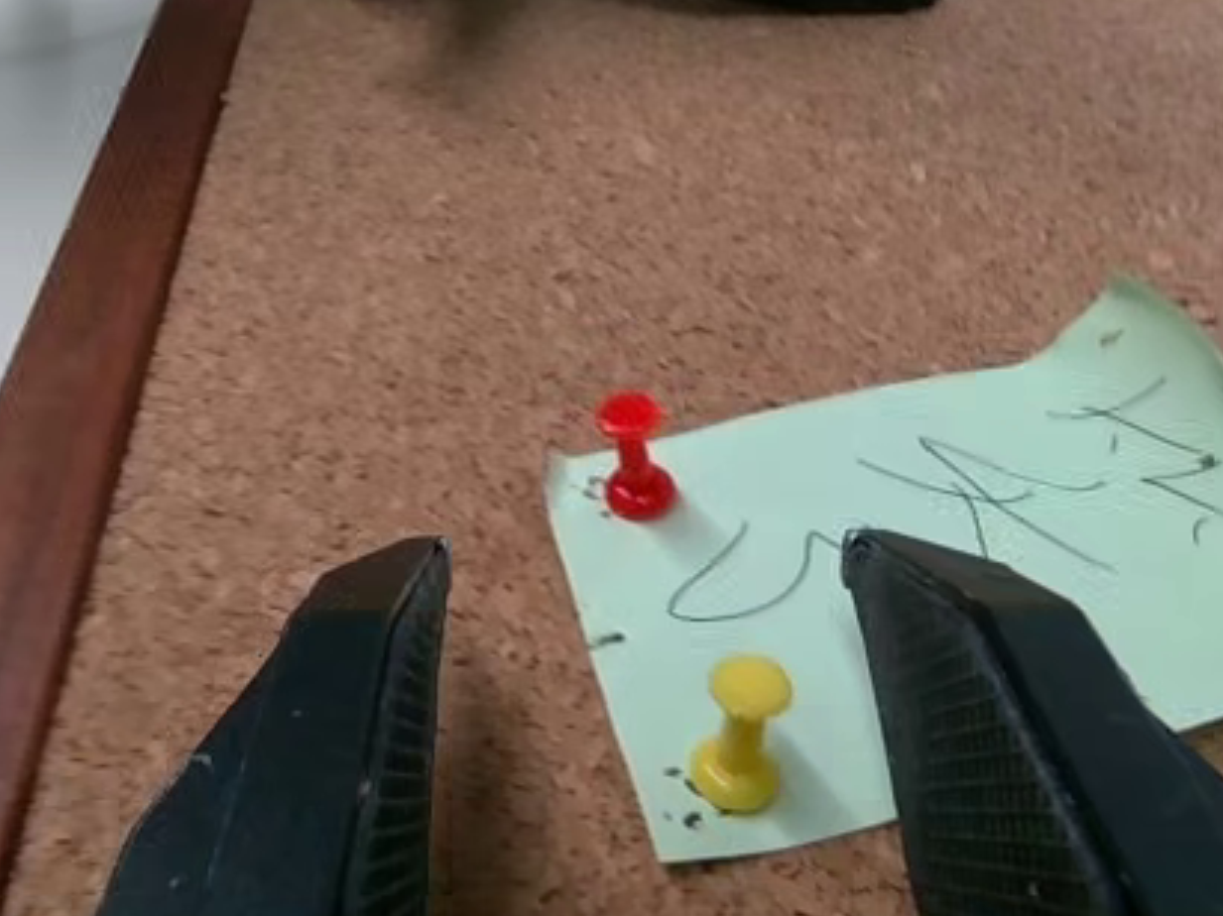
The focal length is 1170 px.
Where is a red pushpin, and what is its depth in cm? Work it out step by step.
Location: (644, 495)
Opposite edges: (630, 392), (644, 519)
Size in the image = sqrt((644 - 630)^2 + (519 - 392)^2) = 128 px
True size ≈ 1.4 cm
Distance from the camera = focal length * true size / size in the image = 1170 * 1.4 / 128 = 12.8 cm
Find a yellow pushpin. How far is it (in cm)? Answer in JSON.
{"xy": [730, 765], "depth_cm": 10.0}
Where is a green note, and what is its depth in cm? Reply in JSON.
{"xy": [1114, 465], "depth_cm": 12.6}
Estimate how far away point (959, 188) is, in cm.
16.7
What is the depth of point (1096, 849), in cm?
6.5
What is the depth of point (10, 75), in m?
0.24
